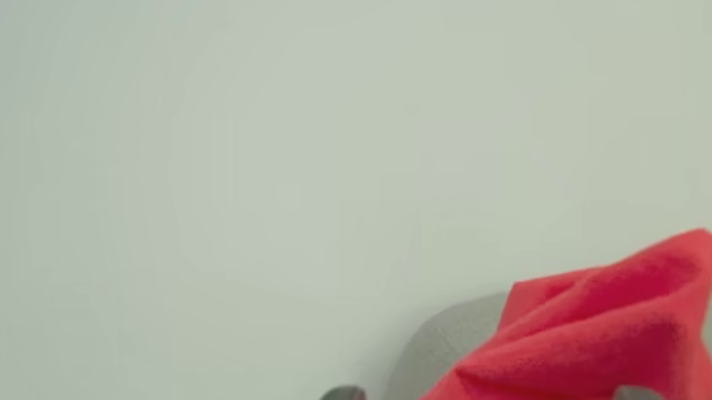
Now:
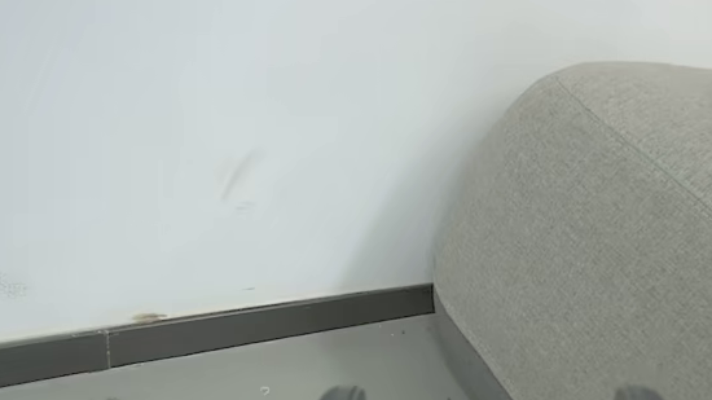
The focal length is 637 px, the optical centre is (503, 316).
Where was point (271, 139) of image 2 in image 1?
out of view
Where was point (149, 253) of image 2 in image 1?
out of view
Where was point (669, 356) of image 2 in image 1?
out of view
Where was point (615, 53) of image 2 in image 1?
[490, 279]
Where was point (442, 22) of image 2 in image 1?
[345, 297]
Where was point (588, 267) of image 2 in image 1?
out of view
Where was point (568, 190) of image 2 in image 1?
out of view
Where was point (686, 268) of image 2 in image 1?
out of view
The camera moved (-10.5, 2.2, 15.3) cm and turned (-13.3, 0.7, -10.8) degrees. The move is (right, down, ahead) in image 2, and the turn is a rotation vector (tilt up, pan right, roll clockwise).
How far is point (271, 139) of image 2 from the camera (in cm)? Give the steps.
Same point in image 1: out of view, so can't triangulate
Depth by eye ≈ 48.1 cm
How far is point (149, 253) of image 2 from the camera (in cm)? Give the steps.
Same point in image 1: out of view, so can't triangulate
Depth by eye ≈ 49.4 cm
